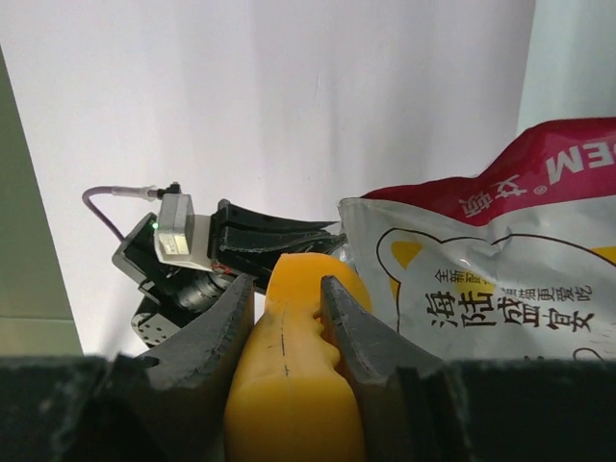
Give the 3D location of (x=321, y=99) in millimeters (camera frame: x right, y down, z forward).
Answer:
(24, -235, 745)

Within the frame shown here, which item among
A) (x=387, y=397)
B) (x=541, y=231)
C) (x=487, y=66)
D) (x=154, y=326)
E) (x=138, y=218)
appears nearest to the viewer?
(x=387, y=397)

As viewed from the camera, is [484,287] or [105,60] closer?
[484,287]

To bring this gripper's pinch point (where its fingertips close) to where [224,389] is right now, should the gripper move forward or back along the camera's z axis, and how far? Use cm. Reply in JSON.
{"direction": "back", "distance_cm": 7.4}

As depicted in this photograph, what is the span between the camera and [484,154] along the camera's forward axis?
0.755 meters

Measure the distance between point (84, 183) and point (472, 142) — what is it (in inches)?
30.18

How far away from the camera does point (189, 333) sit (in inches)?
3.57

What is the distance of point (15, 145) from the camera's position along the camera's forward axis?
4.275 ft

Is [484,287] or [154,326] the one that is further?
[154,326]

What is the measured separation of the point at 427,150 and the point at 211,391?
0.756m

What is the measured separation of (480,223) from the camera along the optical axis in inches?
10.93

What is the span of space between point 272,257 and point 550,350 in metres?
0.225

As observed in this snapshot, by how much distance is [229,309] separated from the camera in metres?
0.106

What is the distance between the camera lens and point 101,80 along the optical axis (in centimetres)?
75.9

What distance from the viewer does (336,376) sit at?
7.3 centimetres

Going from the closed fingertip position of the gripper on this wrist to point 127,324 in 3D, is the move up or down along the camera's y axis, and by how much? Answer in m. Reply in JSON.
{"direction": "down", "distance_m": 0.205}

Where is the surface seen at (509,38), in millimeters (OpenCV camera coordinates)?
(326, -311, 681)

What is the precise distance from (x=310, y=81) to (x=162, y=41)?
0.274m

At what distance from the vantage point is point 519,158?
11.86 inches

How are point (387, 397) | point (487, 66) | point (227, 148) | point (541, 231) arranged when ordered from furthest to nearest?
point (227, 148)
point (487, 66)
point (541, 231)
point (387, 397)

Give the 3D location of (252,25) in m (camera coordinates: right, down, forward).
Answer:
(-0.096, -0.353, 0.705)

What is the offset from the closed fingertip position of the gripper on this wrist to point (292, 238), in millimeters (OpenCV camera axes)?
(-8, -11, 239)

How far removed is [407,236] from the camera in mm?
274

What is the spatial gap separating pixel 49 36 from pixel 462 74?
74.4cm

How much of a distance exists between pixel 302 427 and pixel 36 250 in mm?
1680

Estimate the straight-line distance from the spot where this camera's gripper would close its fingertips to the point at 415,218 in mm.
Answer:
148

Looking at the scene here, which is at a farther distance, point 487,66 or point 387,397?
point 487,66
